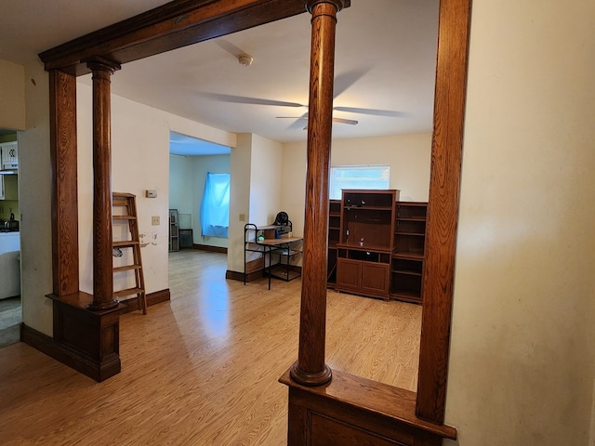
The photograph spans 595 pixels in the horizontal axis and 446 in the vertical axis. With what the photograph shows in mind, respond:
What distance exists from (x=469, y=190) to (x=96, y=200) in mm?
2482

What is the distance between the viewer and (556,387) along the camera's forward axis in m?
0.98

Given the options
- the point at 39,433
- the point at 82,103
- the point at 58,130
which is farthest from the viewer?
the point at 82,103

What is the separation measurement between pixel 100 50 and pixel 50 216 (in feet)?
4.76

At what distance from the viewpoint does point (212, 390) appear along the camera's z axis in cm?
217

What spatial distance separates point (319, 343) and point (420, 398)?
0.45m

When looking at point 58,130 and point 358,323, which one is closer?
point 58,130

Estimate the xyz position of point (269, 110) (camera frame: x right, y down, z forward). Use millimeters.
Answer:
(-350, -1395, 3602)

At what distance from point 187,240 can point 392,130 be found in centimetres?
613

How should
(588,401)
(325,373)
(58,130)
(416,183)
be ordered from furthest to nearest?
(416,183) → (58,130) → (325,373) → (588,401)

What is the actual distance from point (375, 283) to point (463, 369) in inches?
134

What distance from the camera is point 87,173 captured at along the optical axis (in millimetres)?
2982

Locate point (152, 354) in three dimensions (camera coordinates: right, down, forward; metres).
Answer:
(-1.31, 1.19, 2.63)

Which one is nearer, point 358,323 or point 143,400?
point 143,400

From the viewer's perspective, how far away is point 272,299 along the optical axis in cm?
422

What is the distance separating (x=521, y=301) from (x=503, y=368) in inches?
9.7

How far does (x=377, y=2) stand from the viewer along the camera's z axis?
162cm

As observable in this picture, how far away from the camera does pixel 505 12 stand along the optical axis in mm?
1005

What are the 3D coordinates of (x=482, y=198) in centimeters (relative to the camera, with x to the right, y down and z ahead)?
(66, -9, 104)

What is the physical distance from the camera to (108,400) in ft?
6.64

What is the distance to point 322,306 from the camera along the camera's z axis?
1.35m

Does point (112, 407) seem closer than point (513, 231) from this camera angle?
No

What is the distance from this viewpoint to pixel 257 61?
2357 mm
